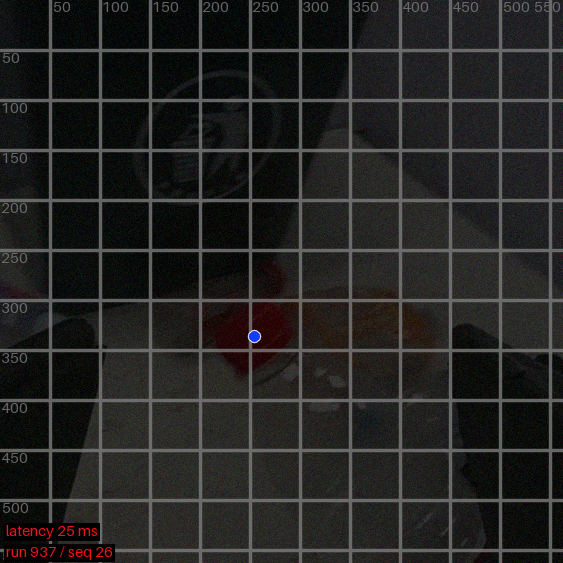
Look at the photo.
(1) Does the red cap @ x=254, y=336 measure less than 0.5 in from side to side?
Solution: nope
